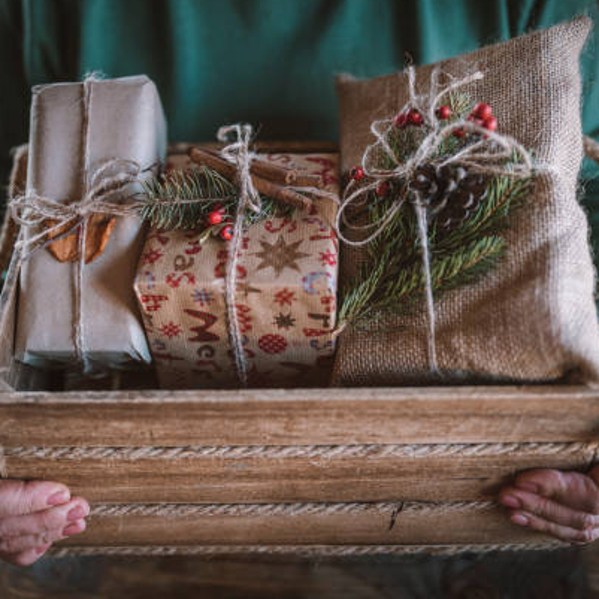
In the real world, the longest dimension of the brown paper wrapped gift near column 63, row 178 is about 18.4cm.
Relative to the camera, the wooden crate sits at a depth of 45.0cm.
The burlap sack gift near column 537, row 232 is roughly 14.9cm across.
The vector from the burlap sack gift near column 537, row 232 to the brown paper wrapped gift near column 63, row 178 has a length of 30.4cm.
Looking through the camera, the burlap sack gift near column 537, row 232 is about 45.3cm away.
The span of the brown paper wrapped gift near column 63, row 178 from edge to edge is 7.5cm.
